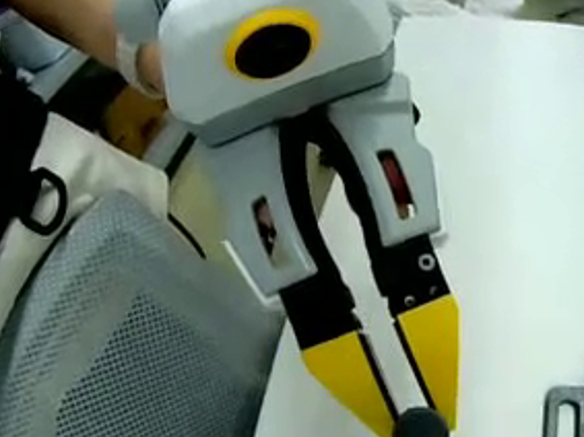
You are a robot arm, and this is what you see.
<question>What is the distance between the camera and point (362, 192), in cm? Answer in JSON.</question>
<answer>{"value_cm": 15}</answer>
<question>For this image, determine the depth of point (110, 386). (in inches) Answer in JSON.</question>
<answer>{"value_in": 10}</answer>
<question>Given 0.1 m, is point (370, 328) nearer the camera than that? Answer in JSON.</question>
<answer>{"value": false}</answer>
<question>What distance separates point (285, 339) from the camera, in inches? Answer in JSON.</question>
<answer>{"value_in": 12}</answer>
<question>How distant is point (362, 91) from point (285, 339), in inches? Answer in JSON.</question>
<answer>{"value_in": 8}</answer>
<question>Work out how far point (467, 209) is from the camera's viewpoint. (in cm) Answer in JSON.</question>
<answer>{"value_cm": 33}</answer>
